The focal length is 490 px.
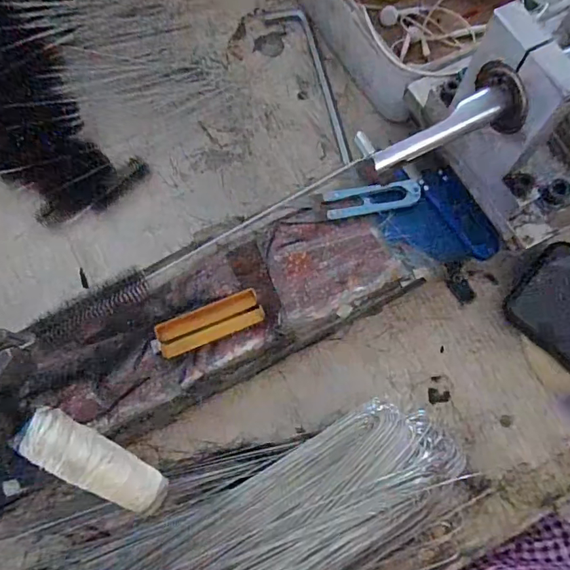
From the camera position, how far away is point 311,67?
0.450 metres

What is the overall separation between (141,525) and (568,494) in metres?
0.299

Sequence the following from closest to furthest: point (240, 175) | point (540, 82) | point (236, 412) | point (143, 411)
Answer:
point (540, 82), point (143, 411), point (236, 412), point (240, 175)

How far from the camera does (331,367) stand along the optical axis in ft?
1.231

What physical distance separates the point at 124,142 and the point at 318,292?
225mm

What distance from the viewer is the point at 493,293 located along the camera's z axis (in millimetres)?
388

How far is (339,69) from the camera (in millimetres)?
451

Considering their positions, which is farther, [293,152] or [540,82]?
[293,152]

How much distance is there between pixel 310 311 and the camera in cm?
34.1

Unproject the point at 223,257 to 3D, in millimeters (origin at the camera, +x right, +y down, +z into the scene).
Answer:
(-45, -20, 357)

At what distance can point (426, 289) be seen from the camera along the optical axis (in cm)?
39.1

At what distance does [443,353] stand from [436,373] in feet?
0.055

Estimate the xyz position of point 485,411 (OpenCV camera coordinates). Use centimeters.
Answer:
(14.9, 9.4, 36.2)

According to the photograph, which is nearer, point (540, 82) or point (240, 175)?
point (540, 82)

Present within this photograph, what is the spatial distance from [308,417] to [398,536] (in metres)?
0.100

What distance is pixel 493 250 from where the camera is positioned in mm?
350

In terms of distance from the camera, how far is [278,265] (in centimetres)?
35.2

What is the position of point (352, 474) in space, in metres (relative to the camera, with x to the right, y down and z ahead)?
(0.044, 0.124, 0.320)

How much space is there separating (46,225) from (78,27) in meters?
0.188

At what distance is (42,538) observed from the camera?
0.344m

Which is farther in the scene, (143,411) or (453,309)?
(453,309)

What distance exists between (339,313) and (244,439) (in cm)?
11.8

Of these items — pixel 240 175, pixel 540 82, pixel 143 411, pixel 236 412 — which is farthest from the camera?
pixel 240 175
